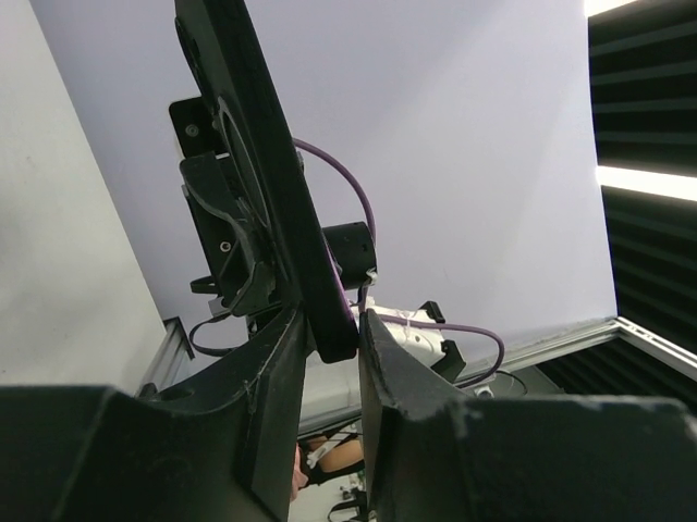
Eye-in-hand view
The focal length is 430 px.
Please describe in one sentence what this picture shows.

Two dark gripper jaws are closed around the end of a flat black object, with black brackets, a purple cable and pale panels behind it.

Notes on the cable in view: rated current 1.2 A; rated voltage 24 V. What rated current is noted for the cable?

The cable's rated current is noted as 1.2 A.

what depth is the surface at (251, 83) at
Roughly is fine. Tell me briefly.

I'd say 130 mm.

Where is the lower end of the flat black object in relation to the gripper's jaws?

Between the two jaws.

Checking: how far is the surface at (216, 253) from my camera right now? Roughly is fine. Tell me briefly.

About 264 mm.

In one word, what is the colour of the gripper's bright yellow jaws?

Black.

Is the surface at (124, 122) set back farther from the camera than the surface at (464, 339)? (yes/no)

No

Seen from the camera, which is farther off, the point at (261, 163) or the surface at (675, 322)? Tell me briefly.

The surface at (675, 322).

